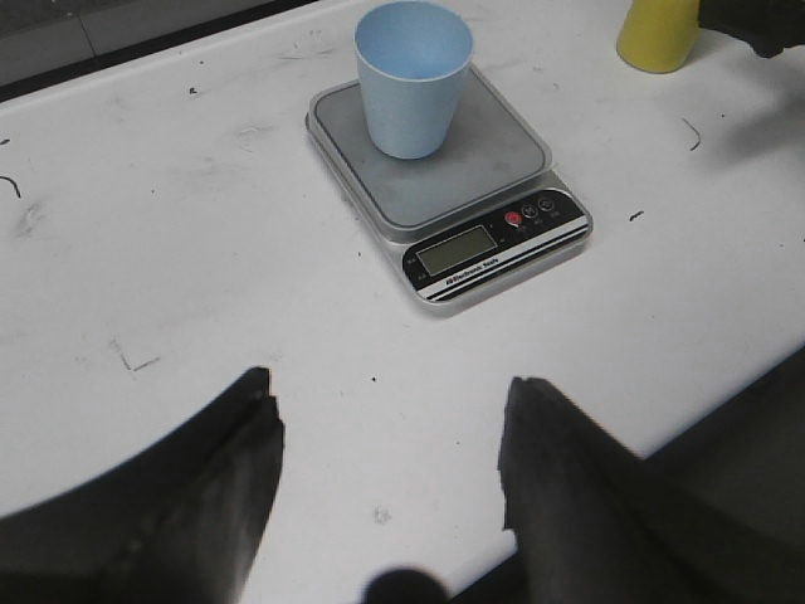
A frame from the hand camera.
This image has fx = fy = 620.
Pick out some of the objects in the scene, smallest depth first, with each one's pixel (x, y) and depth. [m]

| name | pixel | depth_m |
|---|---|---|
| light blue cup | [414, 58] | 0.432 |
| digital kitchen scale | [469, 220] | 0.438 |
| yellow cup | [655, 35] | 0.528 |

